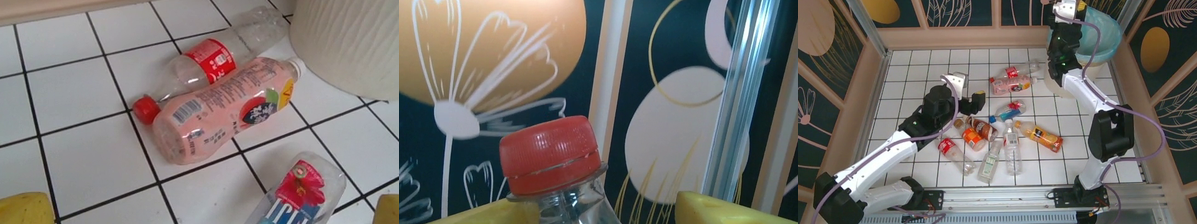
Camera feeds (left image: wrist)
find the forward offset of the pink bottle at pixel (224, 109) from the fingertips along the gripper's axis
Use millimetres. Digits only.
256
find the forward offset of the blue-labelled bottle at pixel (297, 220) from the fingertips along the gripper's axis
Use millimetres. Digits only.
155
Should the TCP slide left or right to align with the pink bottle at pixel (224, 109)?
right
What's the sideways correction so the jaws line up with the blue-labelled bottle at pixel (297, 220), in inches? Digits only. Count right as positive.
+2.9
